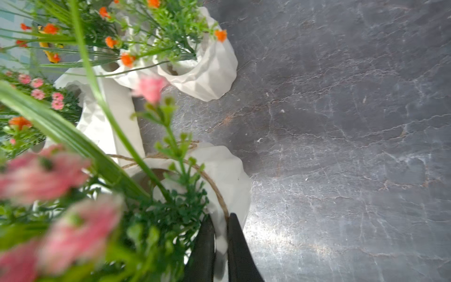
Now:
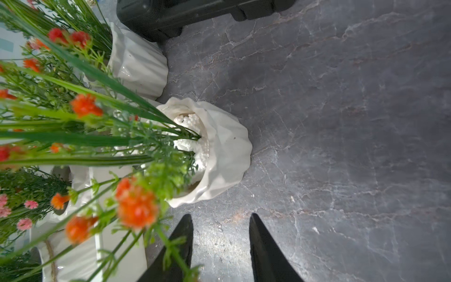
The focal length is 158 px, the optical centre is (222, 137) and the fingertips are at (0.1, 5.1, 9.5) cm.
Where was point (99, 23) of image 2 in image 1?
out of view
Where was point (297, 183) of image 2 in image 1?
[270, 82]
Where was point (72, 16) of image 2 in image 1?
out of view
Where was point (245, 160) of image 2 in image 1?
[232, 72]
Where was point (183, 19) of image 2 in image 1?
out of view
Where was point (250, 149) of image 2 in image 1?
[236, 63]
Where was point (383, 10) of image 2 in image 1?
out of view
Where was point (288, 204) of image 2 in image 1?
[265, 99]
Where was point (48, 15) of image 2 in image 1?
out of view
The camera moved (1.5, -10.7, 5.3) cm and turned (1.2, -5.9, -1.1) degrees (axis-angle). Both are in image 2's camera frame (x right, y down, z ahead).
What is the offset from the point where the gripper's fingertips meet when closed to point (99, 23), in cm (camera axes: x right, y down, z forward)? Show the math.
Match in image 1: out of view, so can't triangulate
Depth ≈ 18.5 cm
Right of the camera ≈ -14.4 cm
Down from the camera ≈ -12.5 cm
From the fingertips = (right, down, depth) - fingertips = (-14.4, -12.5, 18.5) - (0.1, 5.1, 9.5) = (-14.5, -17.6, 9.0) cm
Between the fingers? no
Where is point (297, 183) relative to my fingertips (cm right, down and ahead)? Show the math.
Match in image 1: (270, 82)
Lens distortion: small, but non-square pixels can throw off triangulation
Depth ≈ 15.7 cm
Right of the camera ≈ 7.5 cm
Down from the camera ≈ 4.2 cm
From the fingertips = (right, down, depth) - fingertips = (7.5, 4.2, 15.7) - (0.1, 5.1, 9.5) = (7.4, -0.9, 6.2) cm
Between the fingers? no
